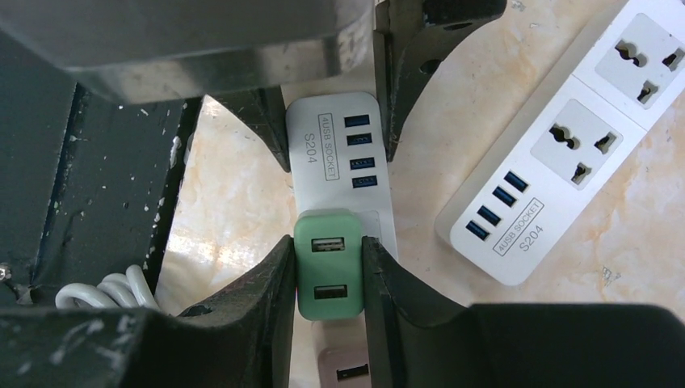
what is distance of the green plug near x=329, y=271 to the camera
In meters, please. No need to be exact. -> 0.13 meters or so.
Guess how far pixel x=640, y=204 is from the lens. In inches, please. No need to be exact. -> 8 inches, roughly.
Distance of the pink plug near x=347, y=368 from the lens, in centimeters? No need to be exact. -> Around 14 centimeters.
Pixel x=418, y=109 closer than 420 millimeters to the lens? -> Yes
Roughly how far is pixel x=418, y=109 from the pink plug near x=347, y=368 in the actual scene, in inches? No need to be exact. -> That's roughly 6 inches.
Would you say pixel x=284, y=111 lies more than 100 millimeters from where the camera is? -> Yes
